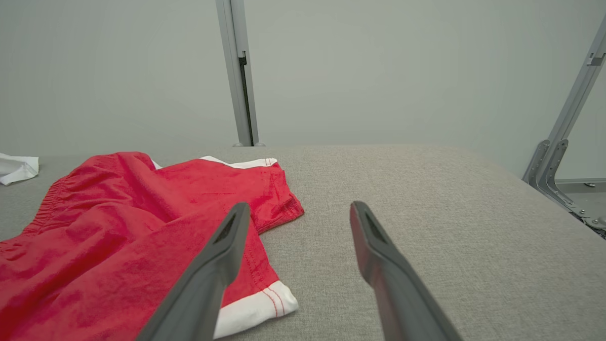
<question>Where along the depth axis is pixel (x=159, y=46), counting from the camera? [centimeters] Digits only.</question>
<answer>69.4</answer>
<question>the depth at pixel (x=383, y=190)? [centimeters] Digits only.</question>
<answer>32.5</answer>
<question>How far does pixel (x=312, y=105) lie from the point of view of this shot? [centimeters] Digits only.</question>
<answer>78.6</answer>
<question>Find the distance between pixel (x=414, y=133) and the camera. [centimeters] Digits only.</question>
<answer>83.6</answer>
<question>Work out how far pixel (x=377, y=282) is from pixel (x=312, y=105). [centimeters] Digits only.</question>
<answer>74.7</answer>
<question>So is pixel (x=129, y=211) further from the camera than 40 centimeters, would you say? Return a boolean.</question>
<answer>False</answer>
